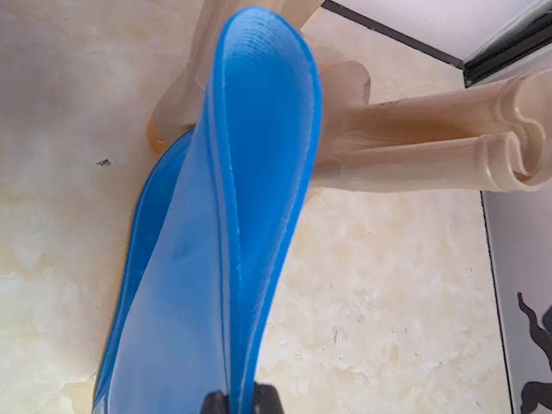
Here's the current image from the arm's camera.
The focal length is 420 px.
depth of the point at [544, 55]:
29 inches
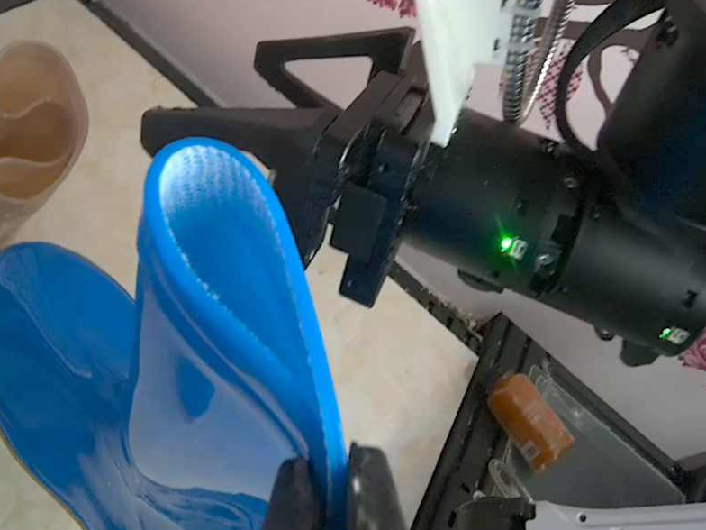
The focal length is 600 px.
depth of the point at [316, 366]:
4 inches
